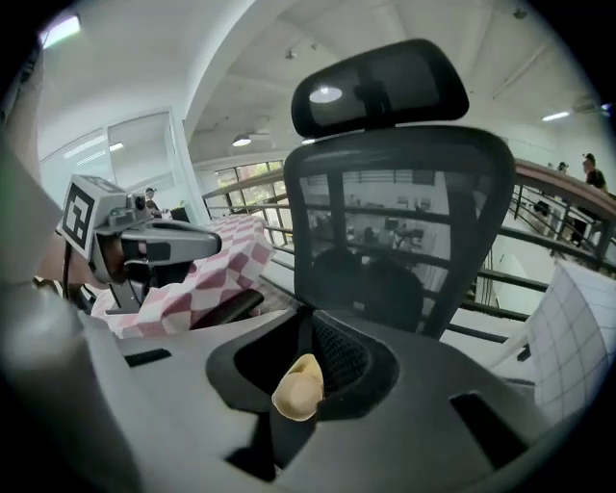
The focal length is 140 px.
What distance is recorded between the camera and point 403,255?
26.7cm

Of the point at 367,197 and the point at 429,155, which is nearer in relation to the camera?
the point at 429,155

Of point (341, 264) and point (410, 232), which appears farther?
point (341, 264)

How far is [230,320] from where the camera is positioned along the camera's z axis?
0.351 metres

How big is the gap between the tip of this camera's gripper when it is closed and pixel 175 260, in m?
0.133

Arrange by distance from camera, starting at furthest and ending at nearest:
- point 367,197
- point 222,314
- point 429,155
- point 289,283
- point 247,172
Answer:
point 247,172 > point 289,283 > point 222,314 > point 367,197 > point 429,155

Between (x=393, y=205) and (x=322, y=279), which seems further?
(x=322, y=279)

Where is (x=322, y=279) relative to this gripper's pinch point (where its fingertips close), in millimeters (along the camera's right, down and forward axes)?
(64, 60, 322)

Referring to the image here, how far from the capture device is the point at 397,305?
297 mm

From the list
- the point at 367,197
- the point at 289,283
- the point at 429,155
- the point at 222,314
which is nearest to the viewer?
the point at 429,155

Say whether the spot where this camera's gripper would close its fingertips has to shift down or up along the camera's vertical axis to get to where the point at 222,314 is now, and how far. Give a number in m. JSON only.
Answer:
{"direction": "down", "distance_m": 0.157}

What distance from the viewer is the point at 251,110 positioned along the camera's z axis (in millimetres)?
3463

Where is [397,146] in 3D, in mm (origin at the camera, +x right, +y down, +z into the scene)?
(183, -185, 226)

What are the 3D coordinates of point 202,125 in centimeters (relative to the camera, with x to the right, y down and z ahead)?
(-305.6, -352.0, 317.8)

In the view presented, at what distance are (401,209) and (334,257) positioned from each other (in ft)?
0.661

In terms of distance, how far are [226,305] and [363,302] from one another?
399 millimetres

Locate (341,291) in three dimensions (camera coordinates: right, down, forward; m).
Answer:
(0.106, 0.140, 0.397)

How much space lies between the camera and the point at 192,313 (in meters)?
0.333

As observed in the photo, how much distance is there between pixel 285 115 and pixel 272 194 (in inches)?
141.98

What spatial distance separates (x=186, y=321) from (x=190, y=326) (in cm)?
2.7

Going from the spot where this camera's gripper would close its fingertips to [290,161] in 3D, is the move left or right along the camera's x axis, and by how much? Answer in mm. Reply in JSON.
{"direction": "left", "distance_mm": 33}

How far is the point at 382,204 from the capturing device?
0.904 ft

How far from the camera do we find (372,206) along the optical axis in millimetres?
290

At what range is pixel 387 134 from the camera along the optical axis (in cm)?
23.9

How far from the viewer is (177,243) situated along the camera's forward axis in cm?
12.2

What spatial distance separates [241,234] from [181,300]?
1.140 feet

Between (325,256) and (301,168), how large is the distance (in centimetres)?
25.3
